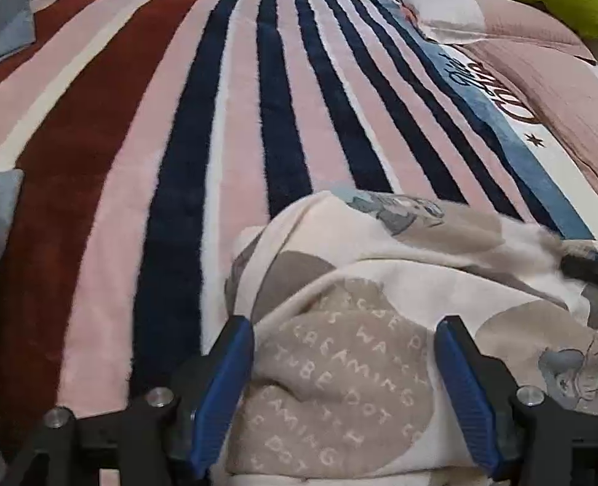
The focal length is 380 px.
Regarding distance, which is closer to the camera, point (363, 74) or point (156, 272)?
point (156, 272)

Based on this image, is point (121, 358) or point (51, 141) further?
point (51, 141)

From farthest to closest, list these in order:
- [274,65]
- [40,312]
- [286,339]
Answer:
[274,65]
[40,312]
[286,339]

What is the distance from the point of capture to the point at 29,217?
0.178m

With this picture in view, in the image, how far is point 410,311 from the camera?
0.133 meters

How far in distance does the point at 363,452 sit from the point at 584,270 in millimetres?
209

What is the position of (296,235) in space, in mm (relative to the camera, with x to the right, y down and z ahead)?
(-1, -3, 148)

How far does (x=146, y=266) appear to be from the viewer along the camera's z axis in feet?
0.604

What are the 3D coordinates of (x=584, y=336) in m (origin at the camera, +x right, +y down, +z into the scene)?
(0.136, 0.048, 0.140)

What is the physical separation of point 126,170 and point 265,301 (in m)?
0.150

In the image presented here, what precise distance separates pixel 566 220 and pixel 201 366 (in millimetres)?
409

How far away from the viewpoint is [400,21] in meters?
0.720

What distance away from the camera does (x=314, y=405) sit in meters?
0.107

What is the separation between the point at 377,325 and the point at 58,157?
228 millimetres

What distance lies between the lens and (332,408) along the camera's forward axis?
0.106 meters

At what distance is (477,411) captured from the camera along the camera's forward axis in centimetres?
7.5

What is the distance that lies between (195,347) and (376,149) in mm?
234

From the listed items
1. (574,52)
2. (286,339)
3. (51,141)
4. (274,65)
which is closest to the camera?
(286,339)

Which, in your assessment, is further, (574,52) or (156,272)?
(574,52)

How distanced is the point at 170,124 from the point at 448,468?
277 millimetres

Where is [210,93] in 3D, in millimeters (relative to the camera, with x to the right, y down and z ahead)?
(-83, -133, 315)

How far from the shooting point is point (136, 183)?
0.220 m

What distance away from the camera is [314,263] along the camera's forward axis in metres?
0.141
